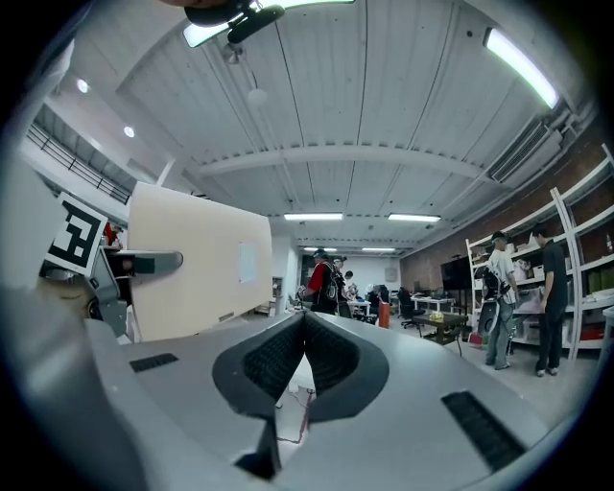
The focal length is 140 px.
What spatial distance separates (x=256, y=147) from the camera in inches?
71.67

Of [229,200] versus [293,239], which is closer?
[229,200]

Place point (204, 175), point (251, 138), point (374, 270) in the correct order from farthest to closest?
1. point (374, 270)
2. point (204, 175)
3. point (251, 138)

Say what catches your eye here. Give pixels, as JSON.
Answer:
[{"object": "box", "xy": [196, 259]}]

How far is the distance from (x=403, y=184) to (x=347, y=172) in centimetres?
108.7

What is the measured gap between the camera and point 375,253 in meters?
5.307

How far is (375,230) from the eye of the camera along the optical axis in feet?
13.967

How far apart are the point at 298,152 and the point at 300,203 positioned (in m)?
1.317

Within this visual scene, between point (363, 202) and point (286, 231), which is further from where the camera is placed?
point (286, 231)

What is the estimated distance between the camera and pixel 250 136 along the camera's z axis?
5.394 feet

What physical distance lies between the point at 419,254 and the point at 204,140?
6846 mm

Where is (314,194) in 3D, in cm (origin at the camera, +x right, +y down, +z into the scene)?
(13.1, -98.6, 286.4)

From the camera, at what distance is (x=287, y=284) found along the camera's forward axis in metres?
4.579

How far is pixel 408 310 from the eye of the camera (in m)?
3.694

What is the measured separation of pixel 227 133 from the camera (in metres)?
1.565

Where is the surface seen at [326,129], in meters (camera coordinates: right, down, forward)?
(0.235, -1.402, 1.531)

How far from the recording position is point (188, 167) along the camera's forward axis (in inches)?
73.95

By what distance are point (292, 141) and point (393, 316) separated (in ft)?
20.455
